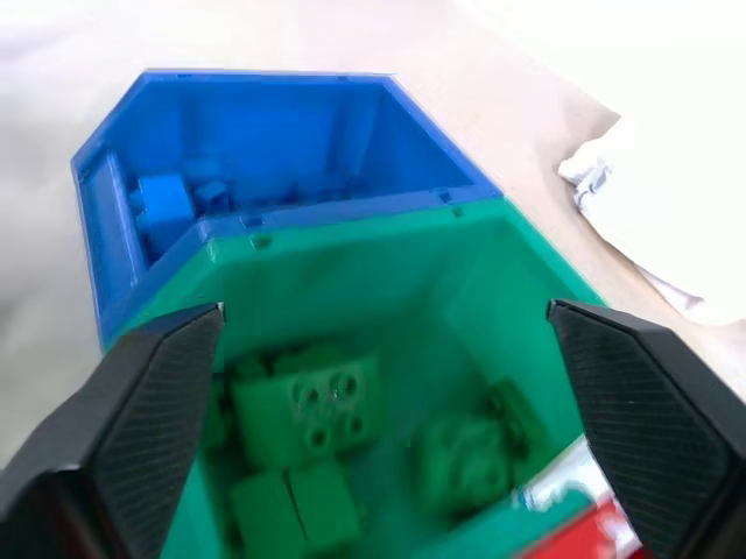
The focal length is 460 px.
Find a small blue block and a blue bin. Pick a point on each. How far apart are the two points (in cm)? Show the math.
Small blue block: at (167, 216), depth: about 20.0 cm
Blue bin: at (203, 156), depth: about 24.3 cm
Offset in the image plane: about 3.7 cm
Depth offset = 24.3 - 20.0 = 4.3 cm
Distance = sqrt(offset in the image plane^2 + depth offset^2) = sqrt(3.7^2 + 4.3^2) = 5.7 cm
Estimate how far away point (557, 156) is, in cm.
46.0
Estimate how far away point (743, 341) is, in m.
0.324
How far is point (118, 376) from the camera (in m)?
0.065
